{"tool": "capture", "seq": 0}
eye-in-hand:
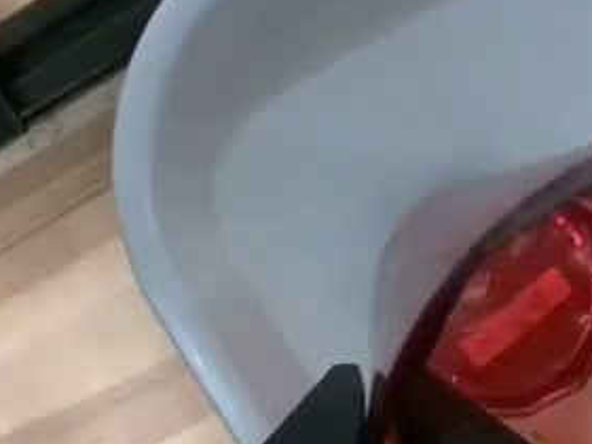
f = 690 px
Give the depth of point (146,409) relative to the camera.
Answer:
19.3 cm.
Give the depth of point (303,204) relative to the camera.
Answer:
18.4 cm.
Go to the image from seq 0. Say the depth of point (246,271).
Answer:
18.7 cm.
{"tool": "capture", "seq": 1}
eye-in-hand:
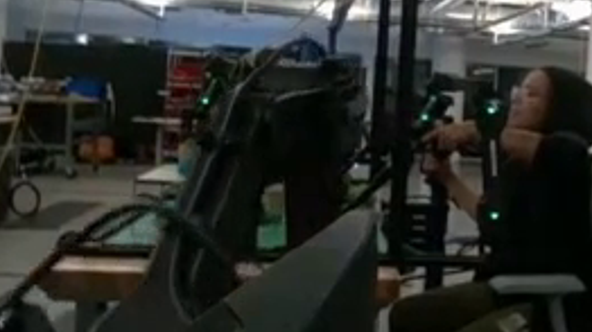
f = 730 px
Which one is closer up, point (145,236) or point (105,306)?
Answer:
Point (105,306).
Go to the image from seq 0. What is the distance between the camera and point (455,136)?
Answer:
18.3 cm.
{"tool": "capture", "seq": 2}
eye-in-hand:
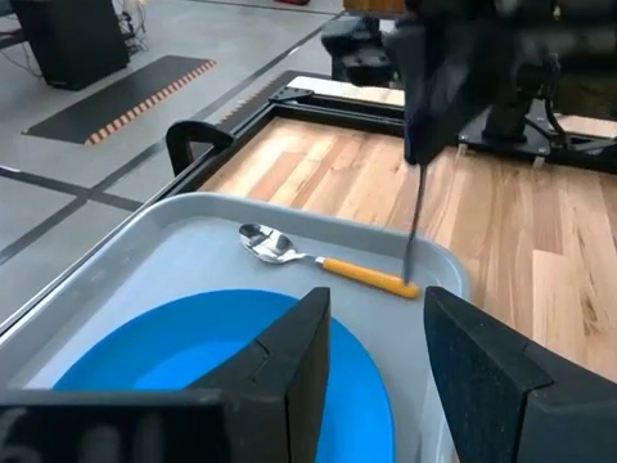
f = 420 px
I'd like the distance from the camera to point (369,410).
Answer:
30.3 cm.
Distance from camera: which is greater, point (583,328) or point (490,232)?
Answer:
Point (490,232).
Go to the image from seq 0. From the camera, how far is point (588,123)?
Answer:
18.2 cm.
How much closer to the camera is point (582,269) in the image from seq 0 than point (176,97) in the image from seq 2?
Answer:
286.1 cm.
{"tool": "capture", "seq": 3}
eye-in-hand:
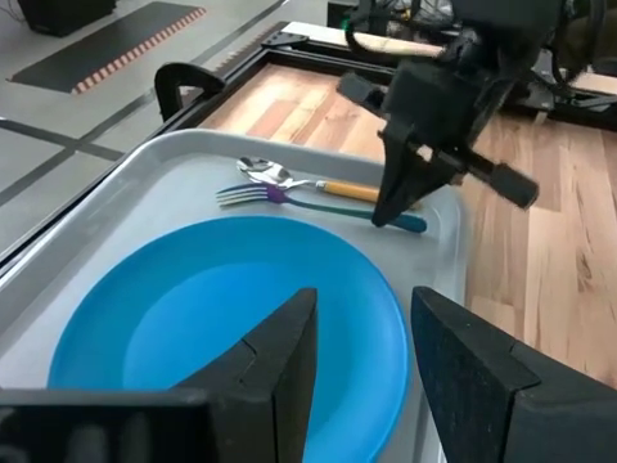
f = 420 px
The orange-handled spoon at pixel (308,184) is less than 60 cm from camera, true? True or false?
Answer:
True.
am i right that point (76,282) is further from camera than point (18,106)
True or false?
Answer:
False.
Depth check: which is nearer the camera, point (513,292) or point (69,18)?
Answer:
Point (513,292).
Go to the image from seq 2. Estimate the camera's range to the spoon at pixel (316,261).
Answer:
43.4 cm.
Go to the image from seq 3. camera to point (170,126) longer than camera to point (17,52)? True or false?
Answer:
False.
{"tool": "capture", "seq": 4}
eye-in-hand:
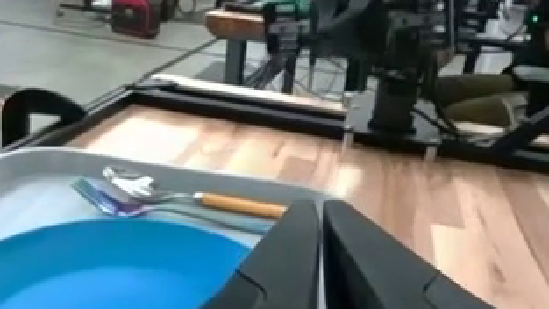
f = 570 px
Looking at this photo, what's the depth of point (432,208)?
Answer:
60.2 cm.
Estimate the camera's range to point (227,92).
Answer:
87.8 cm.
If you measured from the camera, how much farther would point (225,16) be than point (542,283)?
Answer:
133.9 cm.
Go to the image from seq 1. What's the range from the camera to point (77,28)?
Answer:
604.9 cm.
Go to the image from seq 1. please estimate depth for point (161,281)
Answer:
47.3 cm.
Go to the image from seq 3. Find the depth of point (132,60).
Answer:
275.3 cm.
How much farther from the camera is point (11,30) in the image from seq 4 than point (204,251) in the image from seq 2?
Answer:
469.1 cm.
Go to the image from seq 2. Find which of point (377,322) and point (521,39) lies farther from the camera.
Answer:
Point (377,322).
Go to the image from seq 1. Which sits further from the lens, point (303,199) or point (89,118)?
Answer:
Point (89,118).
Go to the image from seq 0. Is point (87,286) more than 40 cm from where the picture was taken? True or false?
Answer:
False.
